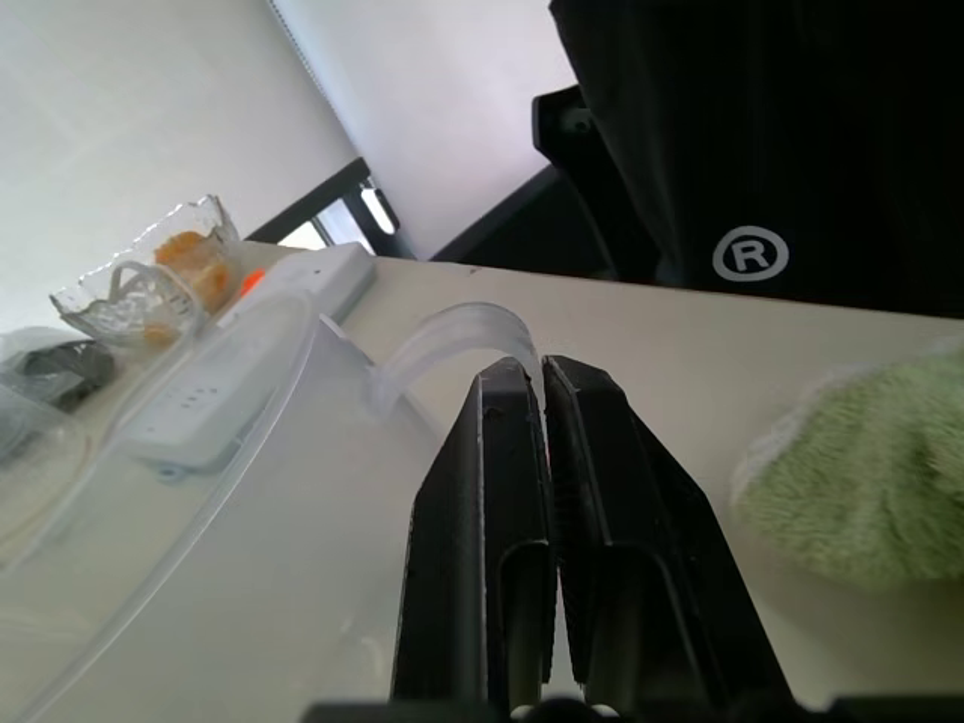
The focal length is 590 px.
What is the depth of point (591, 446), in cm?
6.8
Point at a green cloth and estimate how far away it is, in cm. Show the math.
Pixel: (859, 500)
Endpoints: (850, 381), (850, 582)
Size in the image = 582 - 381 = 201 px
Physical size: about 4.5 cm
Depth = focal length * physical size / size in the image = 590 * 4.5 / 201 = 13.2 cm
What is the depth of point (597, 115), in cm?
41.4
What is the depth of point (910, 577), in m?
0.122
